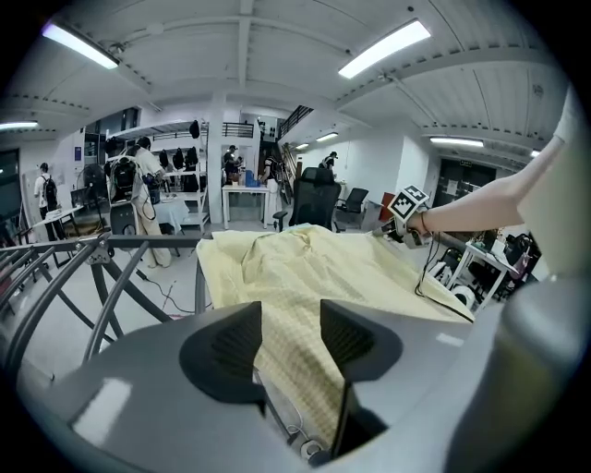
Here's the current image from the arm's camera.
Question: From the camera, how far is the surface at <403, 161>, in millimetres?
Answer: 2372 mm

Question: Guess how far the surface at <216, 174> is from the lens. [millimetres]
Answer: 2377 mm

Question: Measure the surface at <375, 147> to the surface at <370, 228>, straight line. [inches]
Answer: 84.4 in

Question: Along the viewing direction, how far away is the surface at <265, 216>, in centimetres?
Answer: 258.5 cm

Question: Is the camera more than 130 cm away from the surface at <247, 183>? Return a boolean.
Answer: true

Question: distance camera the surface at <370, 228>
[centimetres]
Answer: 293.6 cm

